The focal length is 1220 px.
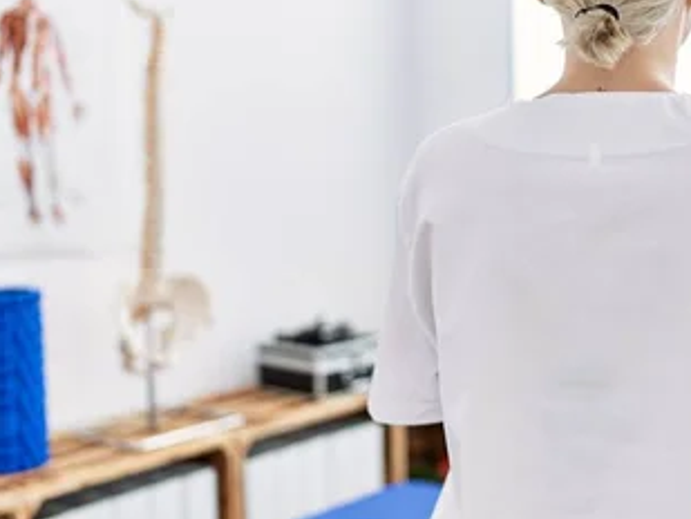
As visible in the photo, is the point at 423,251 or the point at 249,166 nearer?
the point at 423,251

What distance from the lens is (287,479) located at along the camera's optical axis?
2.83 m

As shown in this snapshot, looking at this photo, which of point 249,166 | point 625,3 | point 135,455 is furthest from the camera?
point 249,166

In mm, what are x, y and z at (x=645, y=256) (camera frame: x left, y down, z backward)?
(-255, -3, -1024)

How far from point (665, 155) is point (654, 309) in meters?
0.13

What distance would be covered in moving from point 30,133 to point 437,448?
4.91ft

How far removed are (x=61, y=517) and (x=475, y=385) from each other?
1439mm

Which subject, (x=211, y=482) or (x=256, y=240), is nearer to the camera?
(x=211, y=482)

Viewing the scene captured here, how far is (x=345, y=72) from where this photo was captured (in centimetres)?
334

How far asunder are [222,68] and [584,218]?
2.08 meters

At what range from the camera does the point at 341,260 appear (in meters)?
3.39

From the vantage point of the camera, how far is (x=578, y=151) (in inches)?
41.5

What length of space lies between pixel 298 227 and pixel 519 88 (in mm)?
726

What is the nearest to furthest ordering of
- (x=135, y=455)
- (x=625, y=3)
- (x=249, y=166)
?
(x=625, y=3)
(x=135, y=455)
(x=249, y=166)

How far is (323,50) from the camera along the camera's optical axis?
10.7ft

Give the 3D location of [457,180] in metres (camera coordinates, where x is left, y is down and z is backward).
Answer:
(-0.10, -0.07, -1.11)

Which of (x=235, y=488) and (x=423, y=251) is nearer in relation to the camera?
(x=423, y=251)

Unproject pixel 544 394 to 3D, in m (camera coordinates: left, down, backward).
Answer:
(-0.18, 0.12, -1.08)

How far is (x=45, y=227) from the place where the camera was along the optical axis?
2670 mm

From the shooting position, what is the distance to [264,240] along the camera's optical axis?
10.4 ft

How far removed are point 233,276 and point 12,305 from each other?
782mm

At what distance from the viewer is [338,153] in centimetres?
334

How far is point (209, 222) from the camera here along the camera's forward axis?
119 inches
